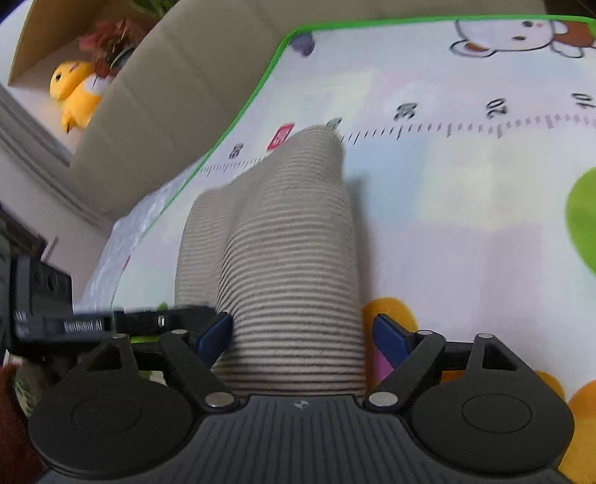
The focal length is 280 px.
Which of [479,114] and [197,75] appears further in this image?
[197,75]

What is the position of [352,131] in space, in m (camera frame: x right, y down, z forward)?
(0.058, -0.135, 0.281)

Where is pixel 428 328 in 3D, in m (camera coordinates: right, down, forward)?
(0.073, 0.042, 0.142)

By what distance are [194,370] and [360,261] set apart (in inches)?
5.79

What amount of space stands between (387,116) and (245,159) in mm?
233

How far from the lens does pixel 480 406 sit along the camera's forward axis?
1.84 inches

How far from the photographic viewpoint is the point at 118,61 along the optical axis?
0.547 meters

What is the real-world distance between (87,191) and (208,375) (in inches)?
44.69

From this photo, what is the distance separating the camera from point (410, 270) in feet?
0.550

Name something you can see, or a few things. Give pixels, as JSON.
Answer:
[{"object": "yellow plush toy", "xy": [75, 93]}]

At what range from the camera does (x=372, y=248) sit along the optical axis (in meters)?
0.193

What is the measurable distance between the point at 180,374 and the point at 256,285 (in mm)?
74

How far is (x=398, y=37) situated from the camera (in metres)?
0.315

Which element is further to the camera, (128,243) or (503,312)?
(128,243)

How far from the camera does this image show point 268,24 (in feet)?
1.210

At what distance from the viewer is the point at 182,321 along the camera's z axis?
0.149 meters

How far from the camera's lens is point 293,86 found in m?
0.415
